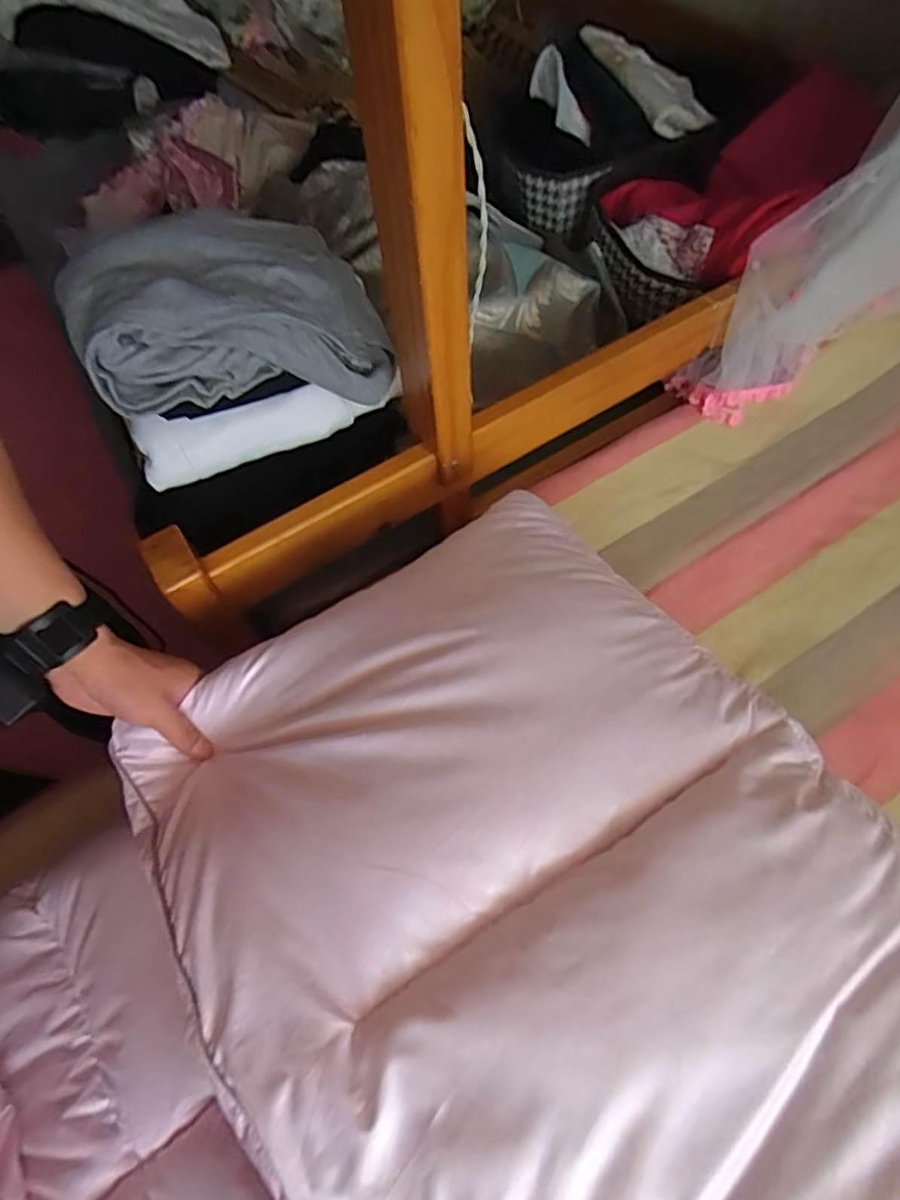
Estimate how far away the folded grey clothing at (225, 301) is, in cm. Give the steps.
Endpoints: (62, 322), (374, 307)
Physical size ≈ 31.7 cm
Apparent size = √((374 - 62)² + (322 - 307)²) = 312 px
Focal length ≈ 590 px
Depth = focal length · physical size / apparent size = 590 · 31.7 / 312 = 59.9 cm
